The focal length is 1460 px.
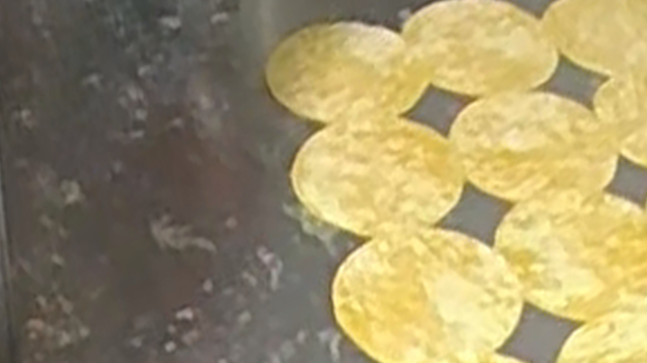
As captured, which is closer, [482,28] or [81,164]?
[81,164]

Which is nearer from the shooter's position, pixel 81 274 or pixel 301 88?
pixel 81 274

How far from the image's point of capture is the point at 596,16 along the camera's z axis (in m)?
0.792

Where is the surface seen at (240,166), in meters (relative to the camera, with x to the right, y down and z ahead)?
(-0.040, -0.007, 0.707)

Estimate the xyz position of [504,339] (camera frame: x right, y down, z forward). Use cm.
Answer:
(7.9, 6.8, 63.9)

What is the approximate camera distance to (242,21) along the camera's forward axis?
79.8 centimetres

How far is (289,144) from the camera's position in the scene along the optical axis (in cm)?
72.0

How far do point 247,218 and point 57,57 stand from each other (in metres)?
0.177

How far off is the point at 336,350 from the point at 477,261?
3.18 inches

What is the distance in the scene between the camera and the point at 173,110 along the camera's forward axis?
0.746 metres

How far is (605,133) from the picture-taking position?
2.392ft

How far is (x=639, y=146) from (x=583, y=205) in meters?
0.052

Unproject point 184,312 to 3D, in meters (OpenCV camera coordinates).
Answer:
(-0.061, 0.058, 0.651)

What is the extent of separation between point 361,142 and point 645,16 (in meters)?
0.186

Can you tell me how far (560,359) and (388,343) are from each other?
2.92 inches

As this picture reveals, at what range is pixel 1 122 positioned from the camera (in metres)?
0.735

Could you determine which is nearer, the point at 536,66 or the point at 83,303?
the point at 83,303

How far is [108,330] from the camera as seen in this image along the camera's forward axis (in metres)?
0.644

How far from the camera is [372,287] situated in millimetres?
655

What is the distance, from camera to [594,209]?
69.2cm

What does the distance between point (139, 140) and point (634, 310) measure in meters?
0.255
